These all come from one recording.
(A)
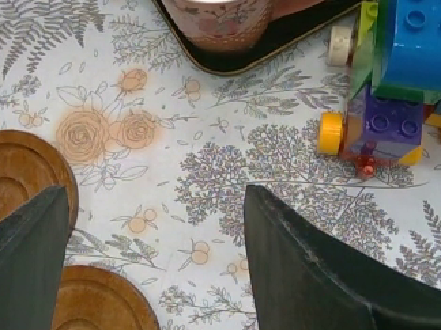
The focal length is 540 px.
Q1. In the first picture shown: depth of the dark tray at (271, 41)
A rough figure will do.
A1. Approximately 36 cm

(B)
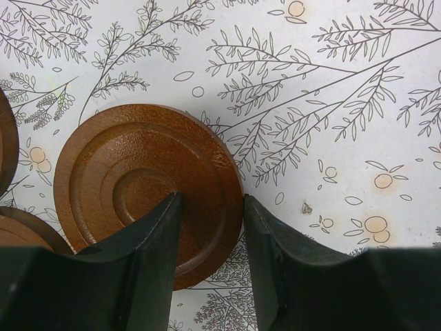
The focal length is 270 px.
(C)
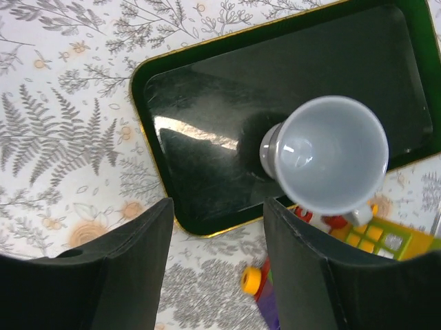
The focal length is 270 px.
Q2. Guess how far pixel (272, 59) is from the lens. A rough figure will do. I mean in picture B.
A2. Approximately 14 cm

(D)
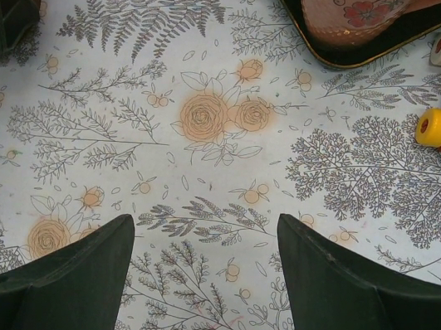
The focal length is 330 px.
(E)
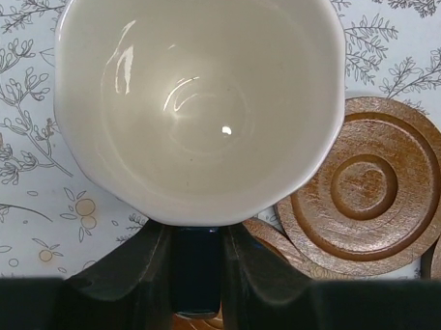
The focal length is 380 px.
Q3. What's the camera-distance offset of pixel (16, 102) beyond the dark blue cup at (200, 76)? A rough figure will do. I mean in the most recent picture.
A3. Approximately 10 cm

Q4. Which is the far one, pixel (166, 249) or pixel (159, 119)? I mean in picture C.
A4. Pixel (159, 119)

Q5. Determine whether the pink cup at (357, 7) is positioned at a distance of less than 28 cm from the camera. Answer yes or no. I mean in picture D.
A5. Yes

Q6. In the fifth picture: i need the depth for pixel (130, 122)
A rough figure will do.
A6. Approximately 12 cm

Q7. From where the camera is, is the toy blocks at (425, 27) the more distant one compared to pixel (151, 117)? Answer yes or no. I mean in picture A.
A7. No

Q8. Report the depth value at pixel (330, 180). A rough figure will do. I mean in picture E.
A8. Approximately 23 cm

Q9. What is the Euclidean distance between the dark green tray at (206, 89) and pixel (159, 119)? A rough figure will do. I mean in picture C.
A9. Approximately 6 cm

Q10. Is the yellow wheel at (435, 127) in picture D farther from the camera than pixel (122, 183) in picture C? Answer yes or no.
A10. No

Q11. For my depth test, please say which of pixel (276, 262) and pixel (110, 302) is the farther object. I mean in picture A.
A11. Pixel (110, 302)

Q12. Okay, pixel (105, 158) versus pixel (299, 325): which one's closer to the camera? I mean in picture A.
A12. Pixel (299, 325)

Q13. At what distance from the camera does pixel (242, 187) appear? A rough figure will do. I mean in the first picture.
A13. Approximately 37 cm

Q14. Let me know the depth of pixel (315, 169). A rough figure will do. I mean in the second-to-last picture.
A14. Approximately 26 cm

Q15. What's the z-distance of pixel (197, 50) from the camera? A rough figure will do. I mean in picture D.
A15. Approximately 29 cm

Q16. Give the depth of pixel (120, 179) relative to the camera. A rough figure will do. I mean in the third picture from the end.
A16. Approximately 28 cm

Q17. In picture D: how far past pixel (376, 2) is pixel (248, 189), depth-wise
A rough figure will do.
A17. Approximately 8 cm

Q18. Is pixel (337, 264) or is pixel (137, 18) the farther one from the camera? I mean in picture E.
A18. Pixel (337, 264)

